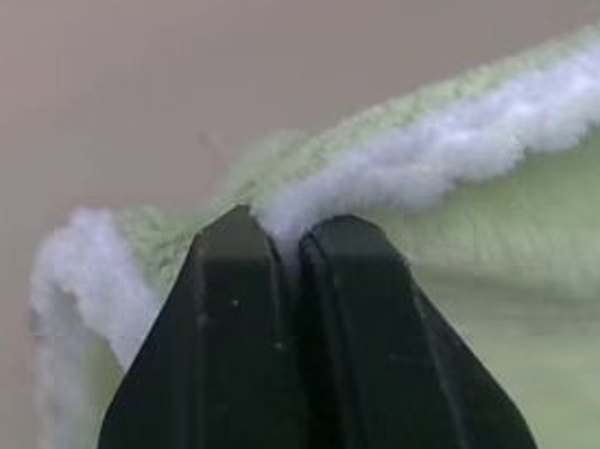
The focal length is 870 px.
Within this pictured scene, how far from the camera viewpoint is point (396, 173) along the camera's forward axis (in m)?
0.090

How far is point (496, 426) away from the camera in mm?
68

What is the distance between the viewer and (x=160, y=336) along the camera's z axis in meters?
0.072

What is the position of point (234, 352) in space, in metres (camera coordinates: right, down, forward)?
(-0.005, 0.010, 0.069)

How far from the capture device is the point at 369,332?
0.236 ft

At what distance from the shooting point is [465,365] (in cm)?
7.2

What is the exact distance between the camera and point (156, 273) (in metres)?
0.097

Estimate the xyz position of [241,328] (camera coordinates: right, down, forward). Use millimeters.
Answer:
(-5, 8, 72)

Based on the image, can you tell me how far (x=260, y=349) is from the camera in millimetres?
70

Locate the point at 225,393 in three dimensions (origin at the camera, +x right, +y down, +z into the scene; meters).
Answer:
(-0.006, 0.013, 0.066)

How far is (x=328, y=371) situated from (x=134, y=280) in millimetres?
33

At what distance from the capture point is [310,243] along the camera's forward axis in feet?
0.278

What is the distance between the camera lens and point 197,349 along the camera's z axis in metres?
0.069
